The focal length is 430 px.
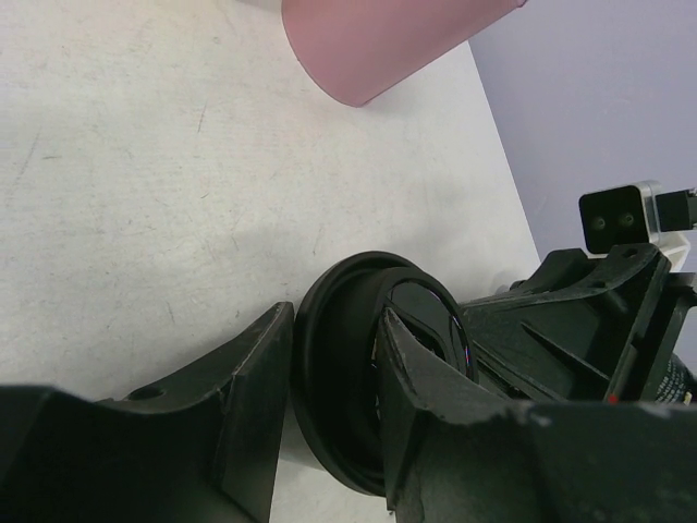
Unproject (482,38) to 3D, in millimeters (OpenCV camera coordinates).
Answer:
(194, -323, 602)

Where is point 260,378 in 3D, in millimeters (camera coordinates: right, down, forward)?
(-19, 25, 95)

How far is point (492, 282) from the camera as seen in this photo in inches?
16.43

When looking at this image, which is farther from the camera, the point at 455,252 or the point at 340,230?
the point at 455,252

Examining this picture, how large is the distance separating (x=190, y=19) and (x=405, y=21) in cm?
12.6

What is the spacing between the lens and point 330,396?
0.15m

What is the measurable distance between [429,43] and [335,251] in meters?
0.15

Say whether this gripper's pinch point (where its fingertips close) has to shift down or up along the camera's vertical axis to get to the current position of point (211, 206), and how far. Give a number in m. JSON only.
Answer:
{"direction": "up", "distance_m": 0.048}

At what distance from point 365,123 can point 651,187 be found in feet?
0.63

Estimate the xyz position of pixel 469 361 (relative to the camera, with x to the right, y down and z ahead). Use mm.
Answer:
(48, 37, 167)

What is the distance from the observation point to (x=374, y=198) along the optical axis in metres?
0.31

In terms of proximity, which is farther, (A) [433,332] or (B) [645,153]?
(B) [645,153]

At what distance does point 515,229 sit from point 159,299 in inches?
16.13

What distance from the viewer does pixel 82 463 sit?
3.8 cm

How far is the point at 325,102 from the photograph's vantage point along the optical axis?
0.975 ft

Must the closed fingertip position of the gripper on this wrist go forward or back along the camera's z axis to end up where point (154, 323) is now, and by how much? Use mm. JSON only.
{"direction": "forward", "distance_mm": 38}

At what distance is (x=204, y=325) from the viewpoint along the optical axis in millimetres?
204

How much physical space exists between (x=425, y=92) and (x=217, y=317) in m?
0.30

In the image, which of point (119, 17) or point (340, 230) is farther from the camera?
point (340, 230)

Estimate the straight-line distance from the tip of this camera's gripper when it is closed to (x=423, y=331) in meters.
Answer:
0.03

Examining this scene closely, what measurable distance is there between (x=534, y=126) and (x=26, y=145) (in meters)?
0.59

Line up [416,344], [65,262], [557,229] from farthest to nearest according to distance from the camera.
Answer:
[557,229] → [65,262] → [416,344]

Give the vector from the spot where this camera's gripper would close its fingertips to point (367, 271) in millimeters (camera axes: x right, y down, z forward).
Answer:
(13, -15, 10)

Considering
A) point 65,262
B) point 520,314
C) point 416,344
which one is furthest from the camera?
point 520,314

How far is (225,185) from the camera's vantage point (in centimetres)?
22.9

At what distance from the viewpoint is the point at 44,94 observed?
0.17m

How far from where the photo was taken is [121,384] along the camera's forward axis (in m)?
0.17
